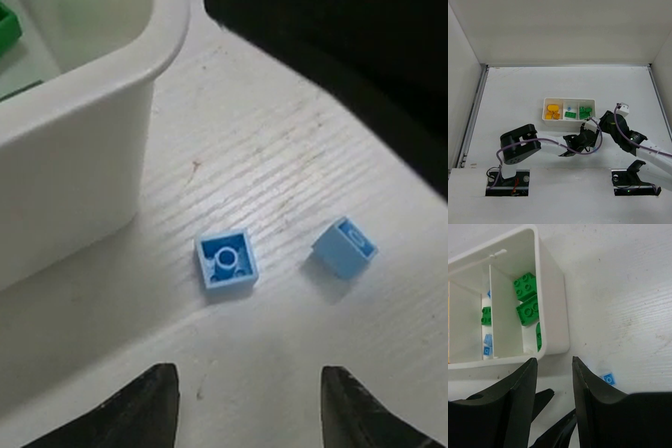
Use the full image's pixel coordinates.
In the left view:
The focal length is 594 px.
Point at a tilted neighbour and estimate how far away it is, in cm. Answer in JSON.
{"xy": [345, 245], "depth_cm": 17.6}
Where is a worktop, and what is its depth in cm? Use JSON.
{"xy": [427, 351], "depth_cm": 19.1}
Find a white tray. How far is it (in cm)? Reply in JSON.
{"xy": [20, 139], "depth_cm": 9.0}
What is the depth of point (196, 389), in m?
0.178
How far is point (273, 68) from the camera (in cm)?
19.9
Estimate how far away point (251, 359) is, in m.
0.182
